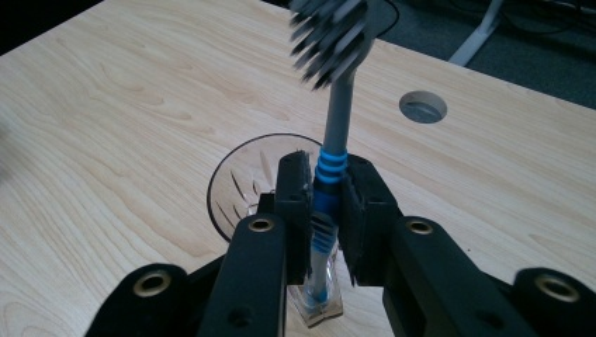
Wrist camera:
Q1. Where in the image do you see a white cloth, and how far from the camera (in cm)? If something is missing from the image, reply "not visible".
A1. not visible

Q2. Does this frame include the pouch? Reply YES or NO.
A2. NO

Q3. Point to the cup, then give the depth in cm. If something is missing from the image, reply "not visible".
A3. (242, 186), 20.7 cm

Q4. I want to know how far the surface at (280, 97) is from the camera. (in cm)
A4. 35.3 cm

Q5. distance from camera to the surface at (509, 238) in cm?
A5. 24.3 cm

